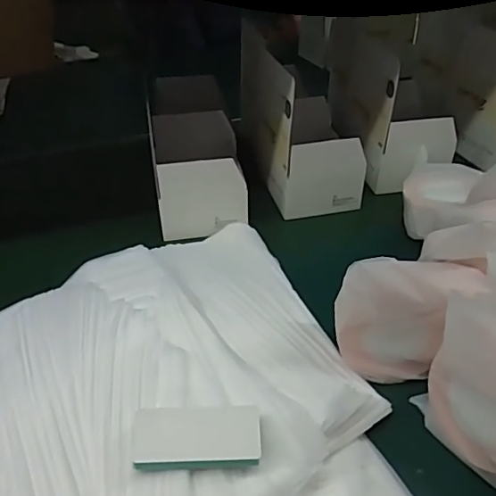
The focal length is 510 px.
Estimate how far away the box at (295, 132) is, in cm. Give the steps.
Endpoints: (244, 18), (338, 213)
Physical span ≈ 32.6 cm
Span in pixels = √((338 − 244)² + (213 − 18)²) = 216 px
Distance from the camera = focal length × physical span ÷ span in pixels = 510 × 32.6 ÷ 216 = 77.0 cm
